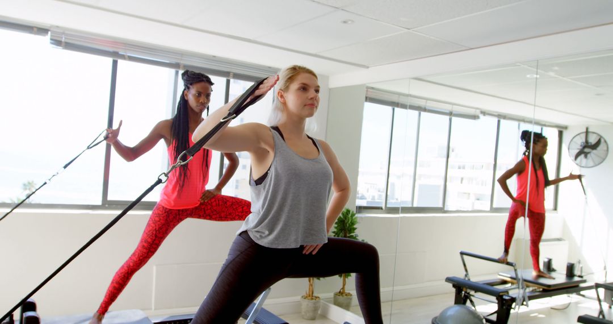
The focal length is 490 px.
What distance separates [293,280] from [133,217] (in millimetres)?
1643

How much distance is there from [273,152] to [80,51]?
2409 mm

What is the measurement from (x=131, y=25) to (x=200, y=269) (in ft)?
6.75

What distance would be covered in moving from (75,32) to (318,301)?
302cm

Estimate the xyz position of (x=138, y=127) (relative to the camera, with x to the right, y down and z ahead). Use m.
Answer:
(-1.42, -0.29, 4.13)

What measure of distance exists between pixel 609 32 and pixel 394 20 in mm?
1196

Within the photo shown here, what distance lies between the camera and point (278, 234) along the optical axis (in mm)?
1961

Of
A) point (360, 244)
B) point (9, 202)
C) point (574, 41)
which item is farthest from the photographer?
point (9, 202)

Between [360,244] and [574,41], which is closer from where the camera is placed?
[360,244]

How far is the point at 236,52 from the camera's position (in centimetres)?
408

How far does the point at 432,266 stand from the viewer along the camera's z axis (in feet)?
12.8

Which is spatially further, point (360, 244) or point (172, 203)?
point (172, 203)

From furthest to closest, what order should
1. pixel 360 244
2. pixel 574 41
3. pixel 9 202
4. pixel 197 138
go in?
1. pixel 9 202
2. pixel 574 41
3. pixel 360 244
4. pixel 197 138

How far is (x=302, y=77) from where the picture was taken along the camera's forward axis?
7.03ft

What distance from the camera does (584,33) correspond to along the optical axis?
2877mm

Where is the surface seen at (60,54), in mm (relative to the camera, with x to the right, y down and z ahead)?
(-1907, -834, 3799)

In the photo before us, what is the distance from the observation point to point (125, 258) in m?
3.91

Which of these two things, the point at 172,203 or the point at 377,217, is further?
the point at 377,217

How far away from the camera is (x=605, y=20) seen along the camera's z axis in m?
2.71

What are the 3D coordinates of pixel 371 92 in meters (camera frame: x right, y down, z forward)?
(0.58, -0.62, 4.41)

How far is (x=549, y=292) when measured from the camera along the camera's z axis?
3094 mm

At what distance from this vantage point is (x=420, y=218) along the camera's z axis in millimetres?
3979

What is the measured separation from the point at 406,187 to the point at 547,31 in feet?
5.37
